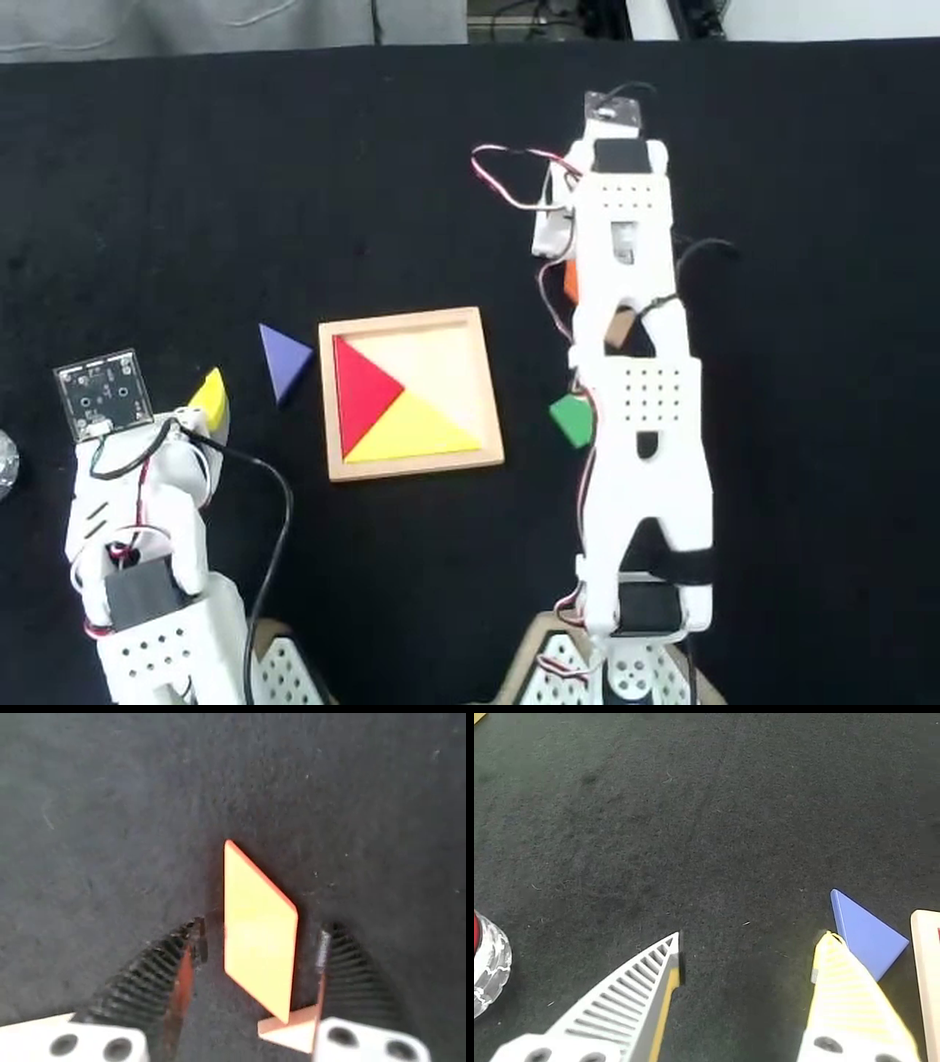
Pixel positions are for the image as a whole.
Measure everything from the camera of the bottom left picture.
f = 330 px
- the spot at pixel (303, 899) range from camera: 0.122 m
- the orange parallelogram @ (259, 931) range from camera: 0.125 m
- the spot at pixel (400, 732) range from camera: 0.101 m
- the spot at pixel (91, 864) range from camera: 0.123 m
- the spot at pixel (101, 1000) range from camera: 0.087 m
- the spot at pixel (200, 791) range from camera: 0.111 m
